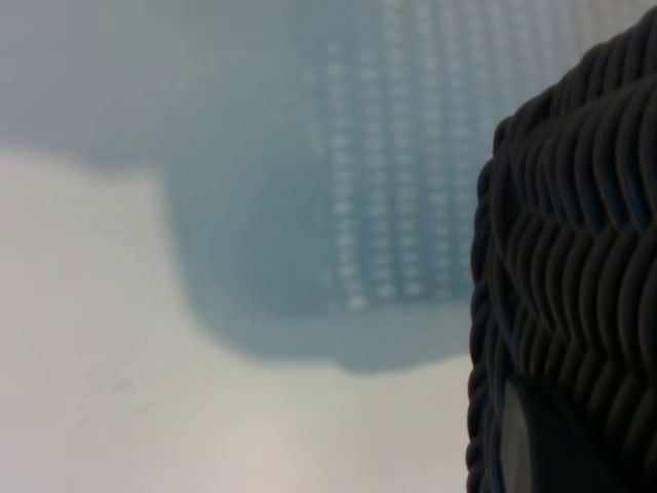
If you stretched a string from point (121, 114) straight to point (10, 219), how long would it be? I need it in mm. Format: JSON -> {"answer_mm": 59}
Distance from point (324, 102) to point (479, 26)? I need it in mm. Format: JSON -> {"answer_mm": 78}
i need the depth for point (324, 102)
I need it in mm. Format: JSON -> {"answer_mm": 222}
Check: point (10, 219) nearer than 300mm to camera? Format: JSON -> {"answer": true}
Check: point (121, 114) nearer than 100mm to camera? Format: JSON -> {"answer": false}
